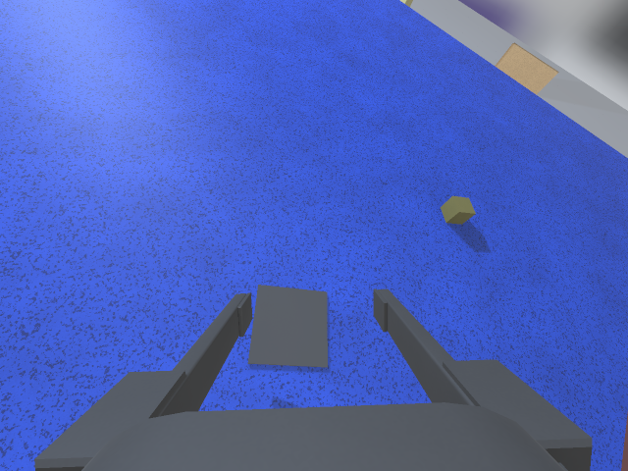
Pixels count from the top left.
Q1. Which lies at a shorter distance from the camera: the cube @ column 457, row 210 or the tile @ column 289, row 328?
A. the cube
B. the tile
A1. B

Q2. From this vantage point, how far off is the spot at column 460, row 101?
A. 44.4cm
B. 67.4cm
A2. A

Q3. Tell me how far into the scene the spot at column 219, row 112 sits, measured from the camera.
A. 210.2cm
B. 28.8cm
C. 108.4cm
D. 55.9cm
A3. B

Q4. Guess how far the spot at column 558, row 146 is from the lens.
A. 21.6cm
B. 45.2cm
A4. B

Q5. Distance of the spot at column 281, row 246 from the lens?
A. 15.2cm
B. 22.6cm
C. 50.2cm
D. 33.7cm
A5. B

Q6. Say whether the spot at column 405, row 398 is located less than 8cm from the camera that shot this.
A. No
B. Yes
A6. A

